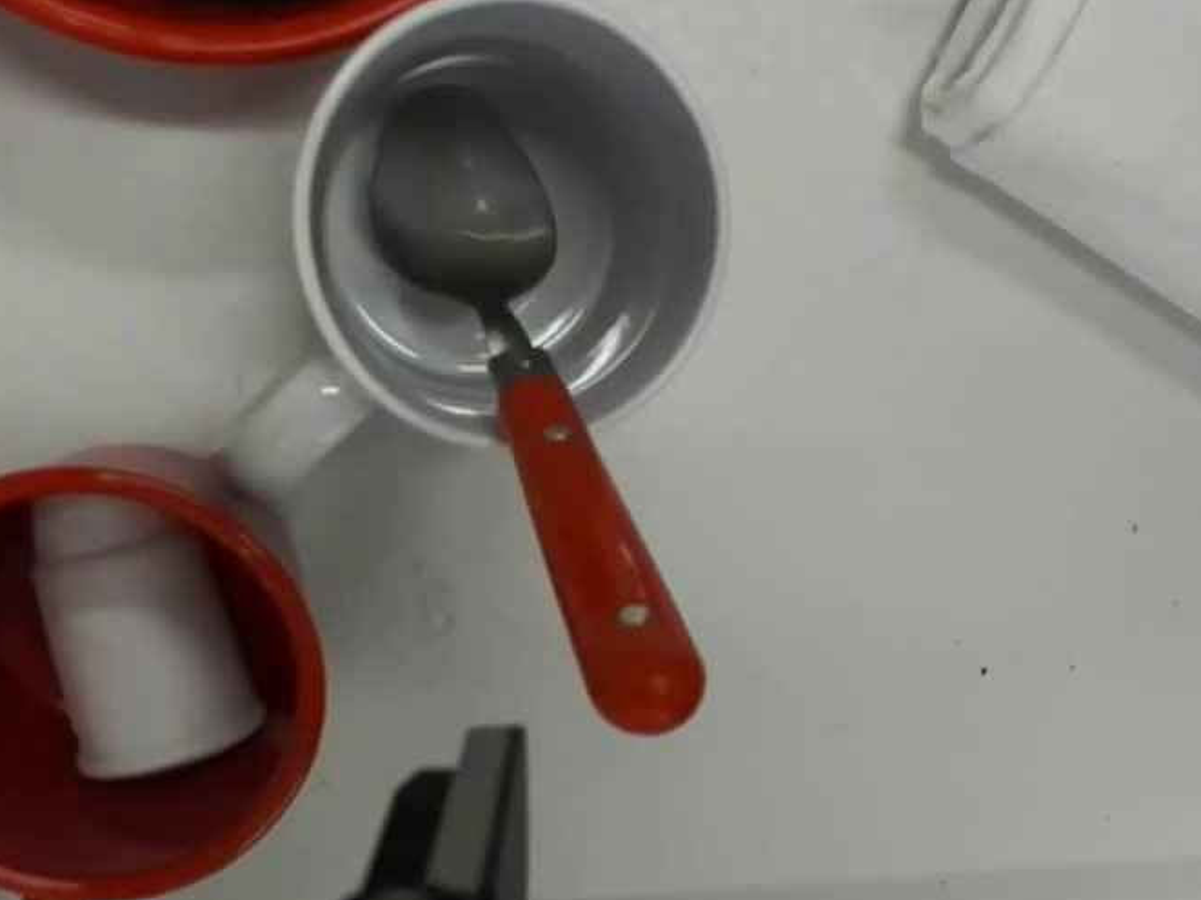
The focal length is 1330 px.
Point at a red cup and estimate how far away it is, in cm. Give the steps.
Position in the image: (60, 837)
Edges: (9, 474), (154, 896)
Apparent size = √((154 - 9)² + (896 - 474)²) = 446 px
Actual size ≈ 9.2 cm
Distance from the camera = focal length × actual size / apparent size = 1330 × 9.2 / 446 = 27.4 cm
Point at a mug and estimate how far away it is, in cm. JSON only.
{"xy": [595, 100], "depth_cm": 27.4}
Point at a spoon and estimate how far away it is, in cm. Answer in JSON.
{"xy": [464, 224], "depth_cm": 31.1}
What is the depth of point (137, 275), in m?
0.325
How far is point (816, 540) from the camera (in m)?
0.378
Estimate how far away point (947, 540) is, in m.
0.387
